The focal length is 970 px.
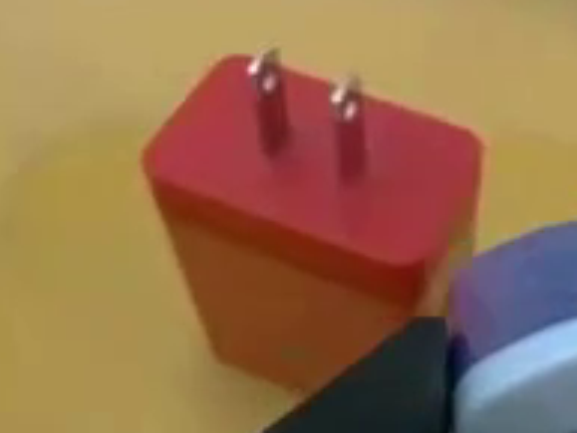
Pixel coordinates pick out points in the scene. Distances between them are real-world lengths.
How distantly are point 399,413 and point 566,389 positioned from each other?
0.74 inches

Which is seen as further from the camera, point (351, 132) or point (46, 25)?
point (46, 25)

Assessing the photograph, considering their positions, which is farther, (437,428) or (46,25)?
(46,25)

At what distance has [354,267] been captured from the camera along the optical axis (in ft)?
0.450

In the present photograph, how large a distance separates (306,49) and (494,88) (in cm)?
4.1

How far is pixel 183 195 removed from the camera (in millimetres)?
145

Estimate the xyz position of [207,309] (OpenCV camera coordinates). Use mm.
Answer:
(-13, 16, 172)

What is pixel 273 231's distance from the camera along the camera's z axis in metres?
0.140

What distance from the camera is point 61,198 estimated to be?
216 millimetres

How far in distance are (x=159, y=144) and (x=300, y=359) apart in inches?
1.83

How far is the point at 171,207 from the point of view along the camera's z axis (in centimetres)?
15.0

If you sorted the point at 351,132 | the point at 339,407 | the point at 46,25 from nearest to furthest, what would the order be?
the point at 339,407
the point at 351,132
the point at 46,25

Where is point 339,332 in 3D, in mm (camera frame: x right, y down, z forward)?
(9, 18, 155)

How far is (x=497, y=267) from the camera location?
0.108 m

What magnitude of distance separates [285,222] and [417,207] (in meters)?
0.018

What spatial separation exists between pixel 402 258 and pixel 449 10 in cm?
7.7

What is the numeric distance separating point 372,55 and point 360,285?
0.079 metres

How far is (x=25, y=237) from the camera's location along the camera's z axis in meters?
0.211

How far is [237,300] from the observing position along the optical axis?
16.3 centimetres

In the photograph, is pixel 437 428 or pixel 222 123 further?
pixel 222 123

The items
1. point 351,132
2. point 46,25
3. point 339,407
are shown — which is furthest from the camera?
point 46,25

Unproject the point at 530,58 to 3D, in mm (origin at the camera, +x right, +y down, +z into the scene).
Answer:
(51, -33, 198)

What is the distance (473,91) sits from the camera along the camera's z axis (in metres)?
0.208
